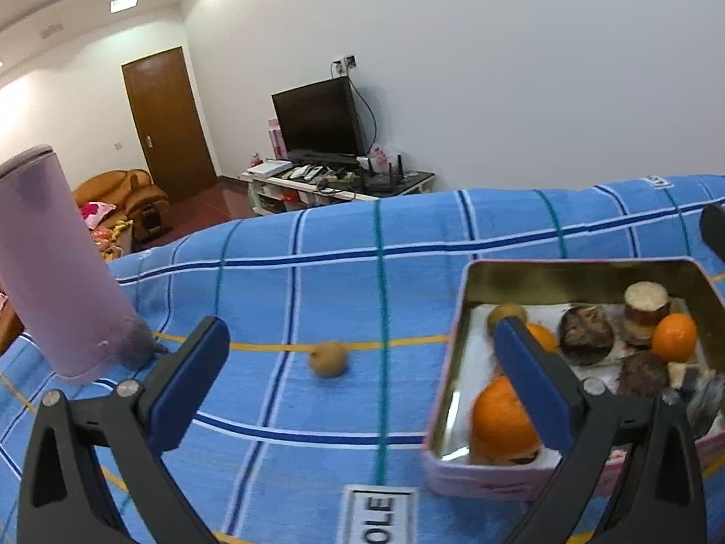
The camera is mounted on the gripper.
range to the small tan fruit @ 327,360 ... 20.3 cm
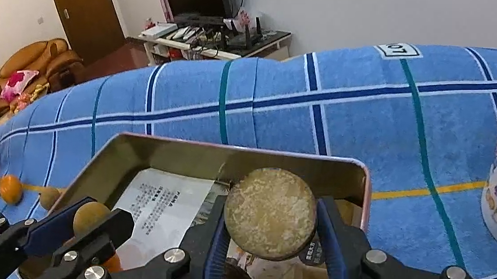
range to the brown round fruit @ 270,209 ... 10.0 cm
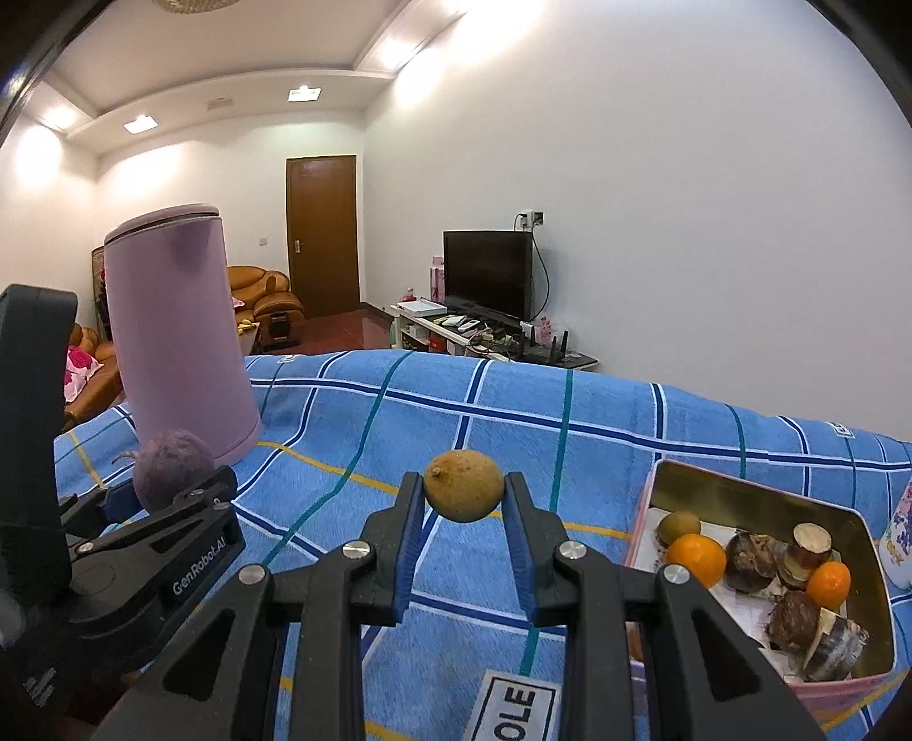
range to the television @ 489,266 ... 180.1 cm
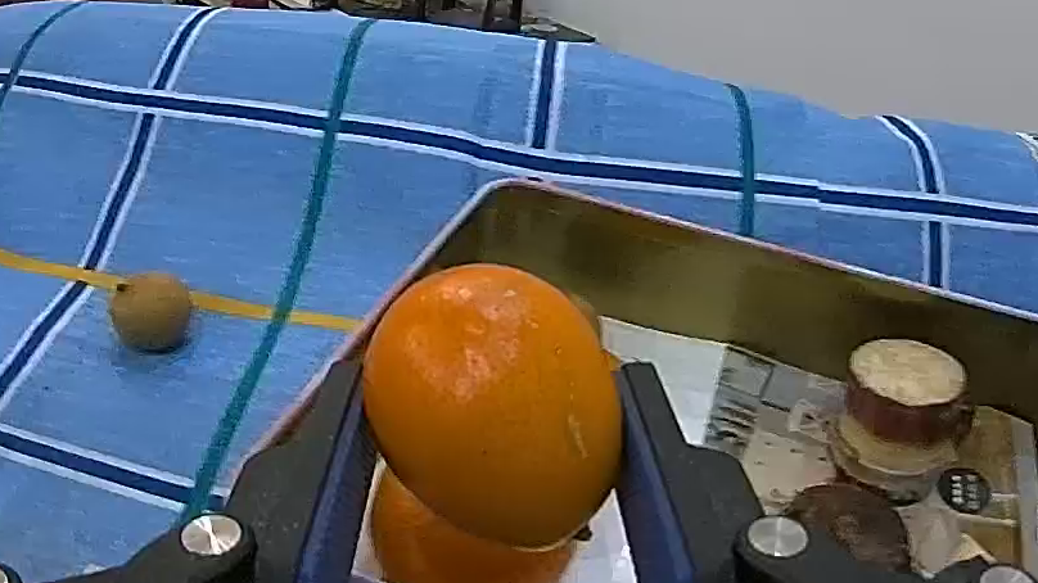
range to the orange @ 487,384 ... 9.9 cm
